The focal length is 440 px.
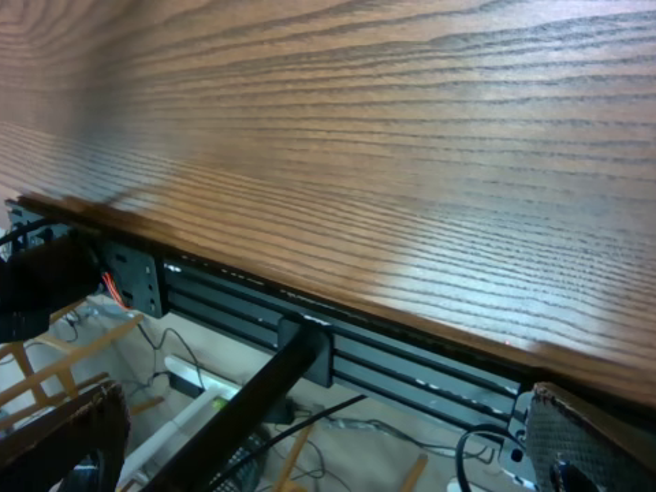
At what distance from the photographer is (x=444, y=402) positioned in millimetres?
301

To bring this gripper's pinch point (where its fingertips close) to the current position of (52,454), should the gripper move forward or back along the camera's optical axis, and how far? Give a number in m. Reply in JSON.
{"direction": "back", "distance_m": 0.025}

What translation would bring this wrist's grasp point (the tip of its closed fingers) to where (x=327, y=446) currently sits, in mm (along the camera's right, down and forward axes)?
(-2, 728, 1592)

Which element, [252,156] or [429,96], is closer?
[429,96]

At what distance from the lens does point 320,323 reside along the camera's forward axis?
1.096ft

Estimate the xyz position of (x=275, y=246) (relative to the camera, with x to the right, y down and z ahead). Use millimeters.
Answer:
(-41, 0, 349)

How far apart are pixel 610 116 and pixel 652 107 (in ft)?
0.06

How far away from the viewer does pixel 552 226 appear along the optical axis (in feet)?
0.80

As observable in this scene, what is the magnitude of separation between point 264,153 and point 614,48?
0.21 m

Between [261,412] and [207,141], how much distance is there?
204mm

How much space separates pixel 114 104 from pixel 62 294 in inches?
6.87

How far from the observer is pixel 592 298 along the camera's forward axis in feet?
0.81

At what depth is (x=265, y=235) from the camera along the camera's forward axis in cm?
35.0

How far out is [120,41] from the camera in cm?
34.9

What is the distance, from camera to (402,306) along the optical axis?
312mm

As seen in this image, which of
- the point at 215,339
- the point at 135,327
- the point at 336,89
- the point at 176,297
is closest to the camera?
the point at 336,89

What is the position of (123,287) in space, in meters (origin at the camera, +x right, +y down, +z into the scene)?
(-0.197, 0.040, 0.425)

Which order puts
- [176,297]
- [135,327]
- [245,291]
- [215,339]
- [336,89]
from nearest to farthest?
[336,89] → [245,291] → [176,297] → [215,339] → [135,327]

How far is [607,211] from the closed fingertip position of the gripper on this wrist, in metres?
0.20

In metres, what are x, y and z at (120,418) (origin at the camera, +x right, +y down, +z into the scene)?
(-0.044, 0.037, 0.093)

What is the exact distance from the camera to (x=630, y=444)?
67 mm

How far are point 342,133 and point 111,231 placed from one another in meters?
0.27

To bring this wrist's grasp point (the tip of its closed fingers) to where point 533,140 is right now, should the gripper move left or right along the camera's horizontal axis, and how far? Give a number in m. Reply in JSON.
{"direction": "right", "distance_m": 0.109}

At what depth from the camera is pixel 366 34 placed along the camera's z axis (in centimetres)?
25.4

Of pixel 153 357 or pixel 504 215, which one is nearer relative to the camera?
pixel 504 215

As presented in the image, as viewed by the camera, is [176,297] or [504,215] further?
[176,297]

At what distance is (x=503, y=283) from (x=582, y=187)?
7.1 centimetres
